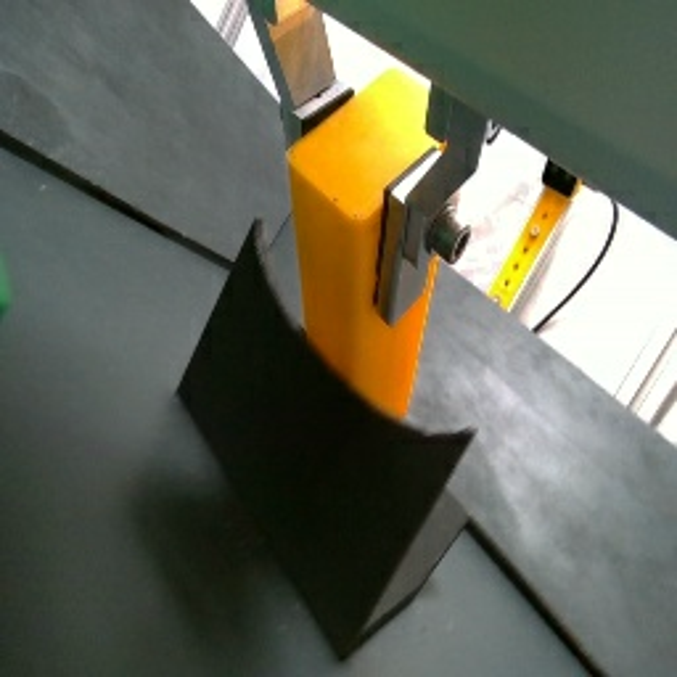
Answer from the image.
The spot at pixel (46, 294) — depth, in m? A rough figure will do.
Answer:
The depth is 0.19 meters.
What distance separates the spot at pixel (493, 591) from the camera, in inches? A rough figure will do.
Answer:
It's roughly 11 inches from the lens.
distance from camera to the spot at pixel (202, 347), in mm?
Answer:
The depth is 198 millimeters.
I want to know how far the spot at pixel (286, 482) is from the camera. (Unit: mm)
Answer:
About 163 millimeters from the camera.
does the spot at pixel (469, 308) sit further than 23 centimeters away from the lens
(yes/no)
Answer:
Yes.
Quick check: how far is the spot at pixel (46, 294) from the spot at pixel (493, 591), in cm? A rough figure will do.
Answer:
Straight line: 30 centimeters.
